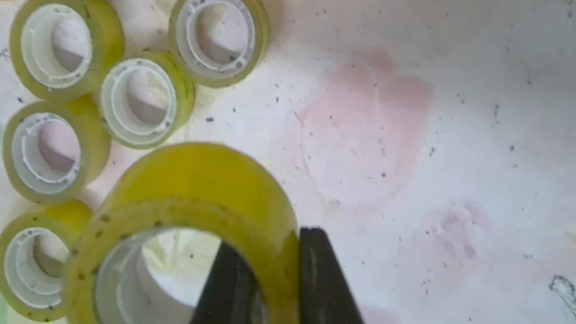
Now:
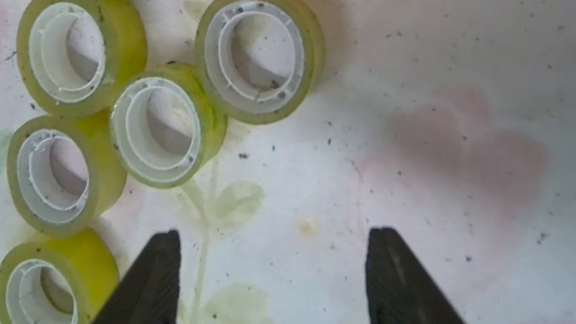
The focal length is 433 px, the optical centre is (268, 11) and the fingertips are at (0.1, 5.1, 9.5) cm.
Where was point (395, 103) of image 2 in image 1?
[325, 64]
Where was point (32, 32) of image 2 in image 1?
[23, 31]
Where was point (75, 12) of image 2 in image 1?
[62, 12]
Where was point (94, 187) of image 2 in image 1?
[86, 157]
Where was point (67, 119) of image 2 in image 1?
[59, 102]
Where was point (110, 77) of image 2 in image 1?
[96, 63]
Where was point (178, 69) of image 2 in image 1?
[153, 53]
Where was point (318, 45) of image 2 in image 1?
[265, 25]
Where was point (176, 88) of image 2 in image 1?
[153, 66]
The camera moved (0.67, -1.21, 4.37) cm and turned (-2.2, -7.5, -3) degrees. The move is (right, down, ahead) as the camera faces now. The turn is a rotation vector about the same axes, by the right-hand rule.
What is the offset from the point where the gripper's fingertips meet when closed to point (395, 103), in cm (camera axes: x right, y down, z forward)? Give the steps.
In image 1: (325, 64)
Lens distortion: small
Corrected for the turn = (325, 64) rotated by (2.2, 7.5, 3) degrees = (381, 53)
Disparity in y = 53 − 103 = -50 px
Pixels from centre = 53 − 11 = 42 px
Depth = (focal length × move down − pixels from centre × move ahead) ÷ disparity = (433 × (-1.21) − 42 × 4.37) ÷ (-50) = (-523.93 − 183.54) ÷ (-50) = -707.47 ÷ (-50) = 14.1 cm
Right of the camera ≈ 4.2 cm
Down from the camera ≈ 2.8 cm
From the fingertips = (right, down, depth) − fingertips = (4.2, 2.8, 14.1) − (0.1, 5.1, 9.5) = (4.1, -2.3, 4.6) cm
Would closing now pinch that exact spot? no
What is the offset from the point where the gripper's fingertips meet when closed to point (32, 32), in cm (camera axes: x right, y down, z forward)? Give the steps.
In image 1: (23, 31)
Lens distortion: small
Corrected for the turn = (23, 31) rotated by (2.2, 7.5, 3) degrees = (93, 3)
Disparity in x = 93 − 32 = 61 px
Pixels from centre = 93 − 268 = -175 px
Depth = (focal length × move right − pixels from centre × move ahead) ÷ disparity = (433 × 0.67 − (-175) × 4.37) ÷ 61 = (290.11 − (-764.75)) ÷ 61 = 1054.86 ÷ 61 = 17.3 cm
Right of the camera = (x − centre x) × depth ÷ focal length = (32 − 268) × 17.3 ÷ 433 = -9.4 cm
Down from the camera = (y − centre y) × depth ÷ focal length = (32 − 11) × 17.3 ÷ 433 = 0.8 cm
From the fingertips = (right, down, depth) − fingertips = (-9.4, 0.8, 17.3) − (0.1, 5.1, 9.5) = (-9.5, -4.3, 7.8) cm
Would closing now pinch that exact spot? no
